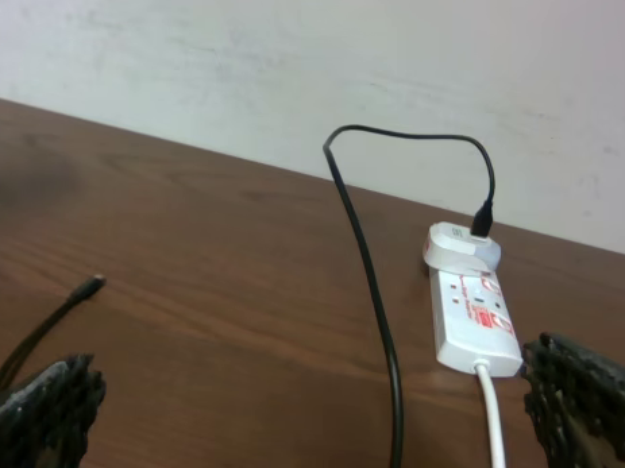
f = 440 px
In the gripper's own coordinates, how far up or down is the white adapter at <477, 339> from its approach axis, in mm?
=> 153mm down.
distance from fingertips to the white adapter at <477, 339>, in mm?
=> Approximately 291mm.
